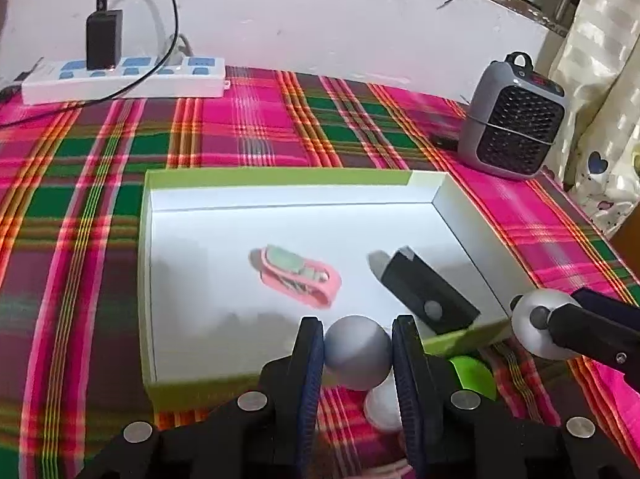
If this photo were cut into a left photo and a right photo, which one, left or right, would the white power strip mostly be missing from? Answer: right
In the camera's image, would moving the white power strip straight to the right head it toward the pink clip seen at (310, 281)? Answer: yes
